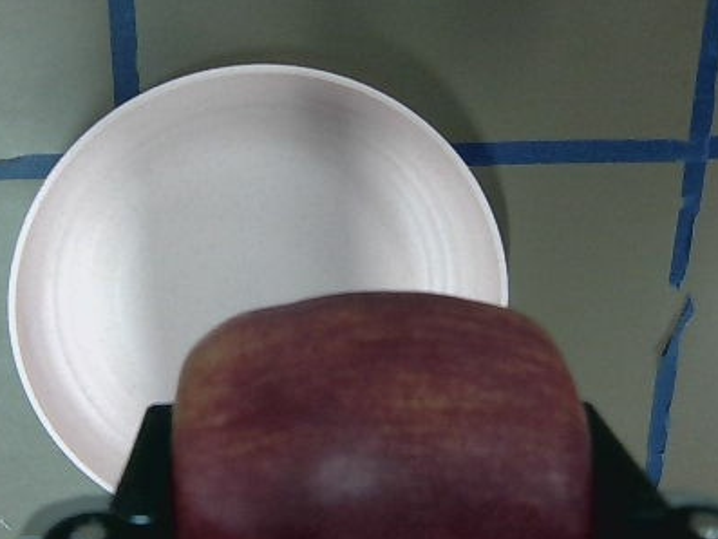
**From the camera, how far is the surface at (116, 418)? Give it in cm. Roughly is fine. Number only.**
36

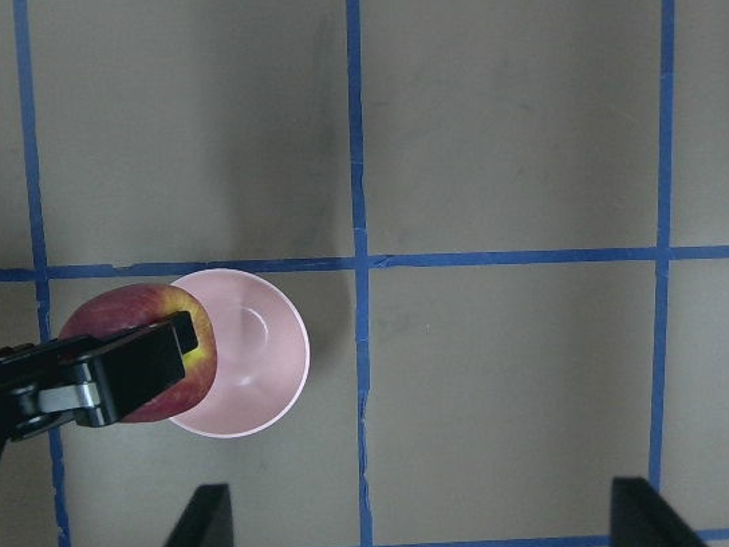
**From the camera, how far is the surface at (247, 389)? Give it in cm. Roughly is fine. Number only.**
49

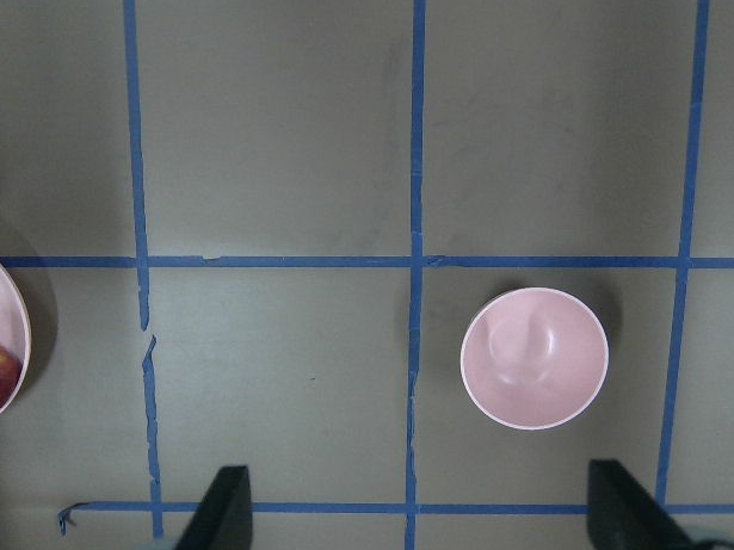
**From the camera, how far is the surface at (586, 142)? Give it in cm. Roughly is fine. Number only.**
47

